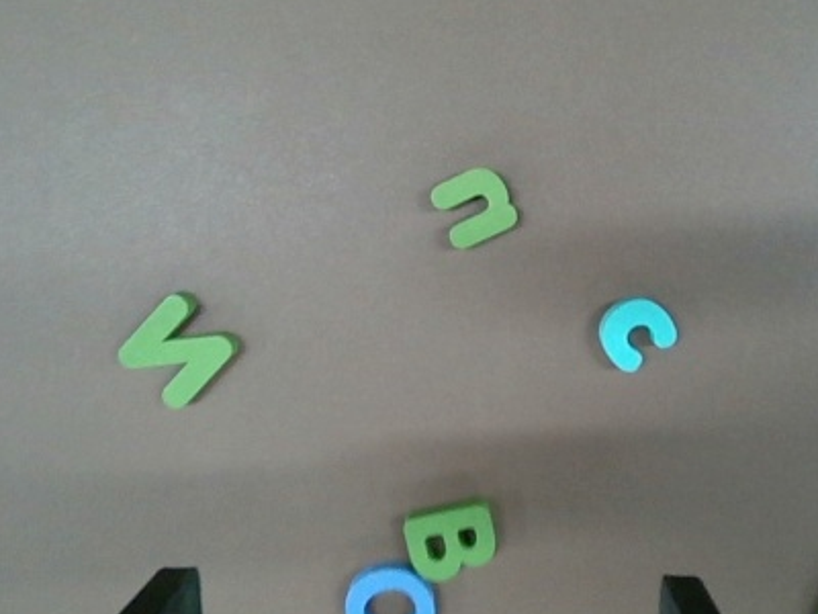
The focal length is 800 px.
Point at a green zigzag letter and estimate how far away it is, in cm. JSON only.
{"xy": [154, 346], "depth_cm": 27.1}
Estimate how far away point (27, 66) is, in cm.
26.6
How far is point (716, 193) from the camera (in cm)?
27.4
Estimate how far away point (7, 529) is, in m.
0.285
